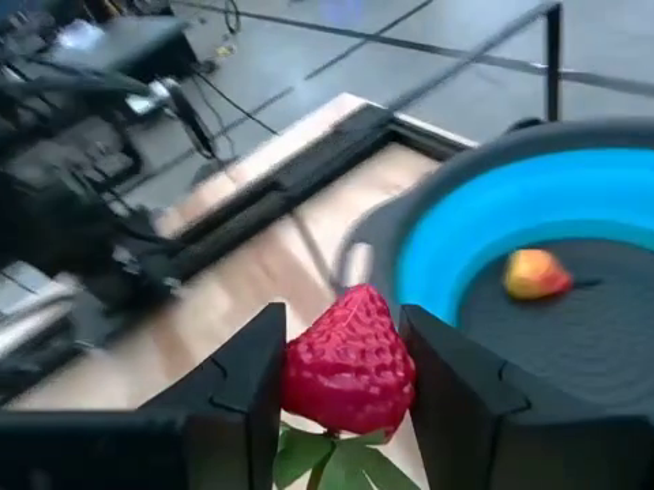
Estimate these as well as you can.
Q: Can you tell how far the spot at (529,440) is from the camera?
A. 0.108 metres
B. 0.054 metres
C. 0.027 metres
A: B. 0.054 metres
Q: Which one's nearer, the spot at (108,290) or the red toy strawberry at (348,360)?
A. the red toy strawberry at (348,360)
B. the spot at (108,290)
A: A. the red toy strawberry at (348,360)
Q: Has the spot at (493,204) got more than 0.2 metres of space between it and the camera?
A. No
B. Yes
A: B. Yes
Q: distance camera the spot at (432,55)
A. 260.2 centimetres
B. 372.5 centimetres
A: A. 260.2 centimetres
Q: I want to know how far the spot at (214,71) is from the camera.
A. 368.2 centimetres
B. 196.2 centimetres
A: A. 368.2 centimetres
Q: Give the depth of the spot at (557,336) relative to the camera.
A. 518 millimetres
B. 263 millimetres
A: B. 263 millimetres
